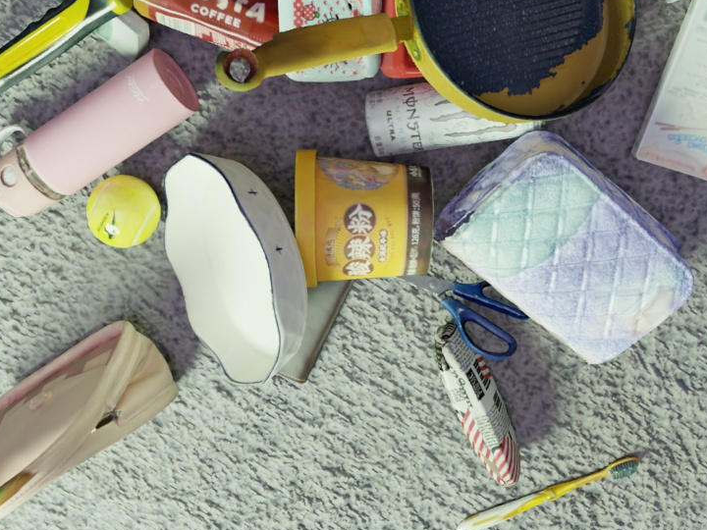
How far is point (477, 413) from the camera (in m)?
0.803
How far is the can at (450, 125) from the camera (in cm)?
76.3
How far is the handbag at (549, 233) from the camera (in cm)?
76.4
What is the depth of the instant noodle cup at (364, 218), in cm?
77.2
